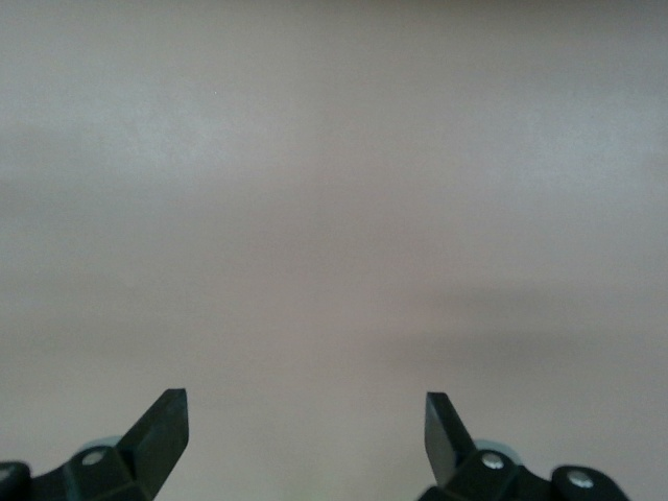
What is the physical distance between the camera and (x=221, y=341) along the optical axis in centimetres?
62.1

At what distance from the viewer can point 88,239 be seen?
594 mm

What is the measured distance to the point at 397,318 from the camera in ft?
2.03

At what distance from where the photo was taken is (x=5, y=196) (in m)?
0.58

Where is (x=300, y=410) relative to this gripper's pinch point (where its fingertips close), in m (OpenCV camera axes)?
(-0.047, 0.192, 0.477)

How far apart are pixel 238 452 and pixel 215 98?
1.795ft

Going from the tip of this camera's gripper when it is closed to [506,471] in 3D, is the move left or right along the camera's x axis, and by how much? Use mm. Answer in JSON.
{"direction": "right", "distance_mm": 53}

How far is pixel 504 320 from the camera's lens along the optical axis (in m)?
0.62

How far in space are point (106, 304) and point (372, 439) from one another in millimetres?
465

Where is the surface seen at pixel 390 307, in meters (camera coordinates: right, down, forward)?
(0.082, 0.084, 0.616)

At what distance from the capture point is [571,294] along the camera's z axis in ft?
2.01

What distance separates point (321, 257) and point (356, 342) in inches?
5.66

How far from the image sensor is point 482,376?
633mm

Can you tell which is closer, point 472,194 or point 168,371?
point 472,194

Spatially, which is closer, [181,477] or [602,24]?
[602,24]

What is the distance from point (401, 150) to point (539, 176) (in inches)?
8.09

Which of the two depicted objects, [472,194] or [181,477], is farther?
[181,477]

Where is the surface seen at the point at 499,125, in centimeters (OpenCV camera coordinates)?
(23.2, -18.0, 57.3)

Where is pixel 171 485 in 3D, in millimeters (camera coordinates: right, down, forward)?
(-271, 384, 658)

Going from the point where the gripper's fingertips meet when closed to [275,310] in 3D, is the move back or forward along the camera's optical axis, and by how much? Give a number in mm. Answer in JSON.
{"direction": "forward", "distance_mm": 451}

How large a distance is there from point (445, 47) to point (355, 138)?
0.572 ft

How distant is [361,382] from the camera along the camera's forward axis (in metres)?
0.63

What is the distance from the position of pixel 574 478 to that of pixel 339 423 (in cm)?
59.4

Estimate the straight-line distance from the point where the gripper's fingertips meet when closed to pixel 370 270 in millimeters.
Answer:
448

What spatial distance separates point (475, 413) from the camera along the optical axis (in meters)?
0.64
